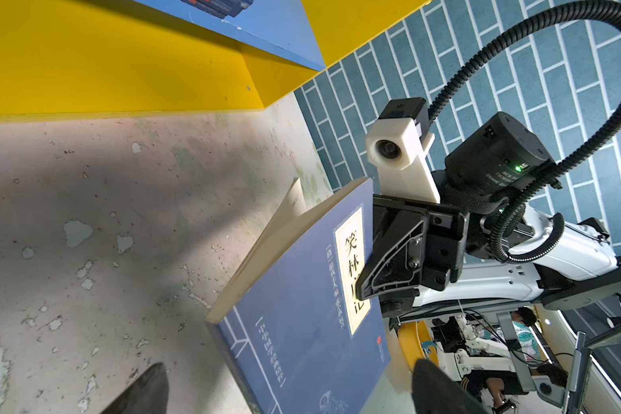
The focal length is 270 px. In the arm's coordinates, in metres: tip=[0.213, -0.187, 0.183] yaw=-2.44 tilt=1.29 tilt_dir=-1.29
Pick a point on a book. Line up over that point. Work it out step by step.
Book: at (300, 343)
Where the gripper would land: (62, 396)
Offset right in the image: about 0.046 m
Offset up in the image: about 0.019 m
Image right, in the arm's axes = (cos(yaw), sin(yaw)) = (cos(-2.44), sin(-2.44)) = (-0.764, -0.645)
Image up, in the arm's axes = (-sin(yaw), cos(yaw)) = (0.645, -0.764)
Move = offset right * image right + offset up * image up = 0.046 * (-0.764, -0.645) + 0.019 * (0.645, -0.764) = (-0.023, -0.044) m
Goal = tip + move = (0.213, -0.187) + (-0.023, -0.044) = (0.190, -0.231) m
Length of the move = sqrt((-0.023)^2 + (-0.044)^2) = 0.050 m
Lined up before moving (within 0.02 m)? 0.050 >= 0.02, so no
